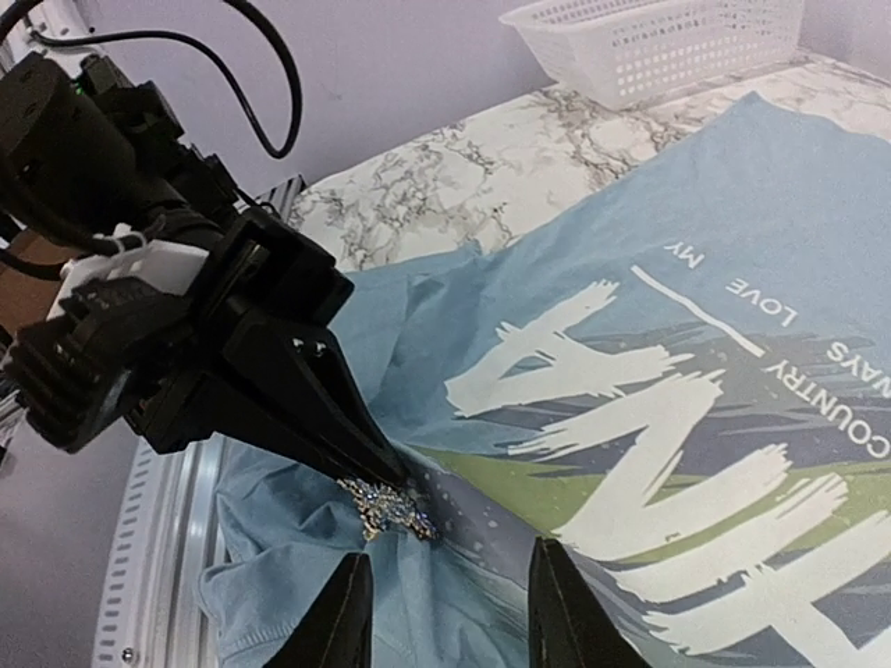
Does the small sparkly ornament at <384, 507> have to shift right to be in line with the gripper, which stays put?
Yep.
Is the gripper on the left-hand side of the light blue T-shirt at <648, 386>?
Yep.
As seen in the frame, should the light blue T-shirt at <648, 386> be carried up or down to reach the small sparkly ornament at <384, 507>?
Down.
